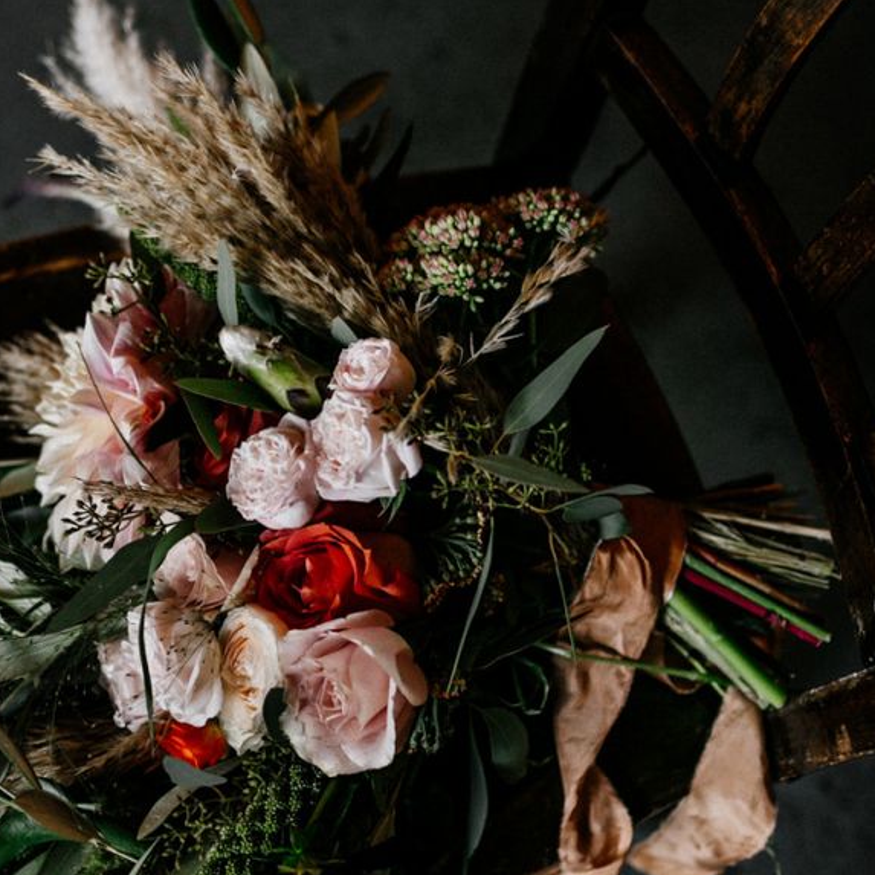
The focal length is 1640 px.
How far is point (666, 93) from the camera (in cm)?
78.3
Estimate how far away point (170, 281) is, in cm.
74.6
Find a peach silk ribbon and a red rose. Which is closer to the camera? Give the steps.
Peach silk ribbon: at (593, 715), depth ≈ 78.9 cm
Red rose: at (335, 574), depth ≈ 67.5 cm
Compare the depths: 67.5 < 78.9
Answer: red rose
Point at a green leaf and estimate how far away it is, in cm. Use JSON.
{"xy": [475, 803], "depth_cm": 75.8}
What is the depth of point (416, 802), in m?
0.78
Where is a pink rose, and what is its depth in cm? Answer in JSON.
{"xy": [350, 692], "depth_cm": 66.2}
